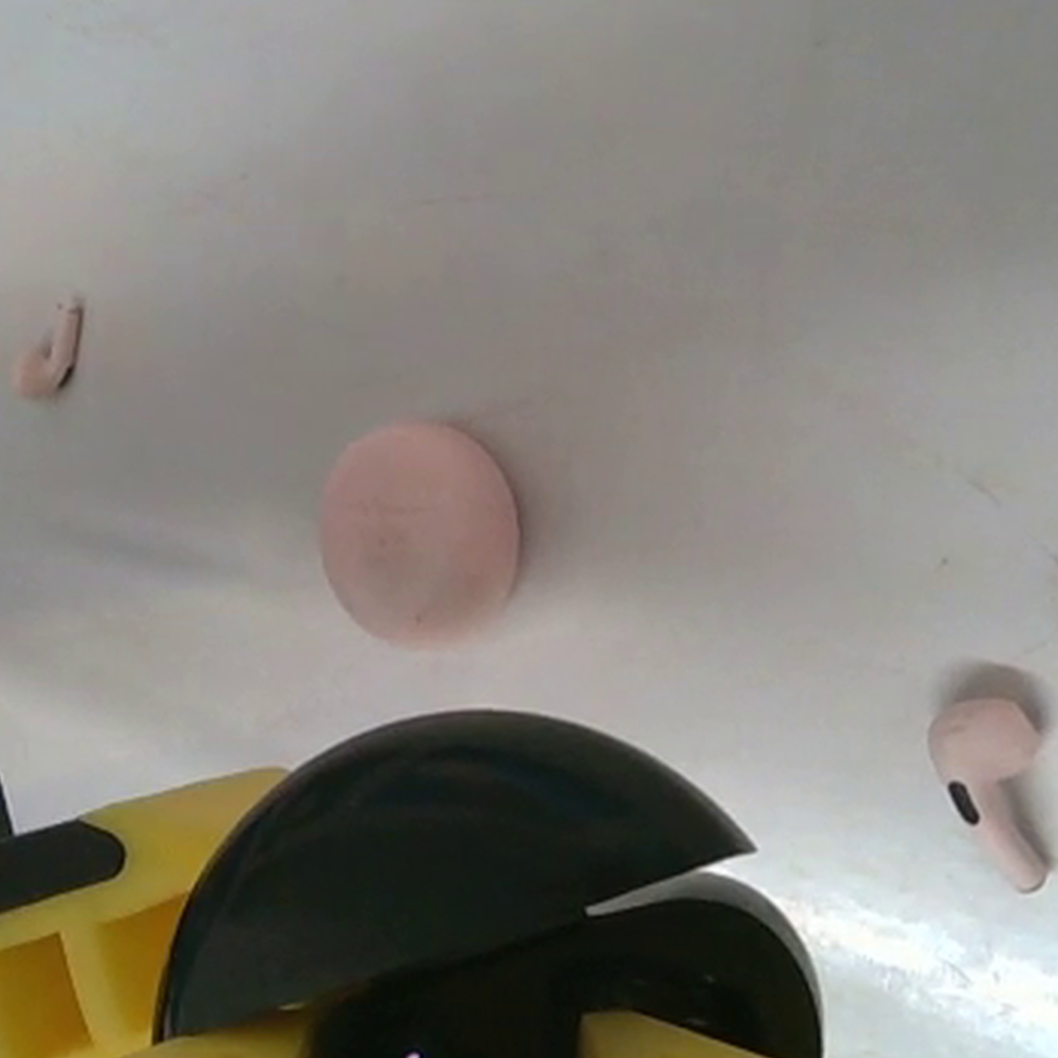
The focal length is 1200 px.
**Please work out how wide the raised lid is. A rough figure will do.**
approx. 0.02m

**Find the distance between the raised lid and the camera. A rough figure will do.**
approx. 0.08m

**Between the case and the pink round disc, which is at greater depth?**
the pink round disc

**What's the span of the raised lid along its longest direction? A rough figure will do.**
approx. 0.04m

